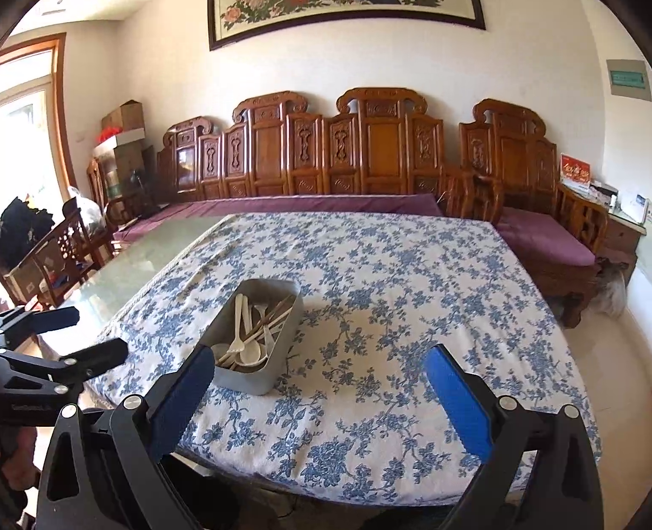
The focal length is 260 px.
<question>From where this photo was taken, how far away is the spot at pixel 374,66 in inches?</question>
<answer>47.6 inches.</answer>
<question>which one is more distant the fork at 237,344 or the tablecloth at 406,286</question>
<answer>The tablecloth.</answer>
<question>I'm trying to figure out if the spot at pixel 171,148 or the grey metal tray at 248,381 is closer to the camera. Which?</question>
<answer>The grey metal tray at 248,381.</answer>
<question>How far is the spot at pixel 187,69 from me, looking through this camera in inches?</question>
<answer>54.4 inches.</answer>
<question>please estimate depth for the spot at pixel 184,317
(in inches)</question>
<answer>19.0 inches.</answer>
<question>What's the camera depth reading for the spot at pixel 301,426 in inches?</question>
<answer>11.3 inches.</answer>
